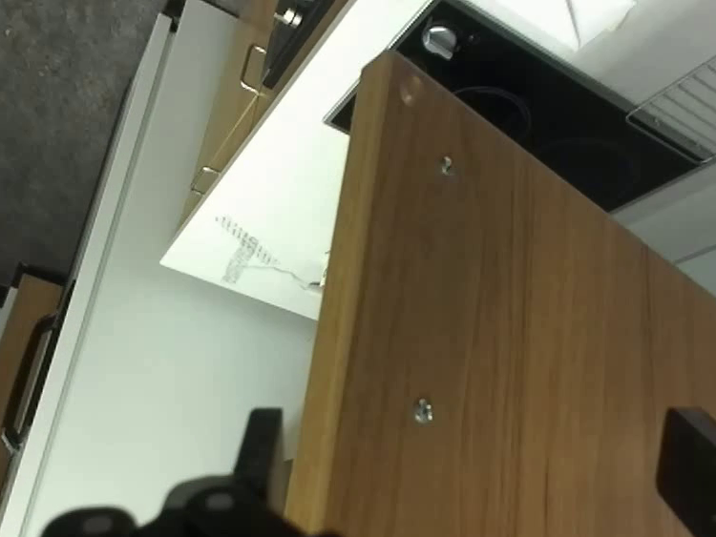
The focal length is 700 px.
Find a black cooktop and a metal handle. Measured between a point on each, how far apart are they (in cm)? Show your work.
Black cooktop: at (554, 111), depth ≈ 98.6 cm
Metal handle: at (7, 430), depth ≈ 190.3 cm
Offset in the image plane ≈ 131.9 cm
Depth offset = 190.3 - 98.6 = 91.7 cm
Straight-line distance = √(offset in the image plane² + depth offset²) = √(131.9² + 91.7²) = 160.6 cm
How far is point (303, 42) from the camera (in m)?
1.121
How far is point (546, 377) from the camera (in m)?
0.293
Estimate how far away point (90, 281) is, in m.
1.699
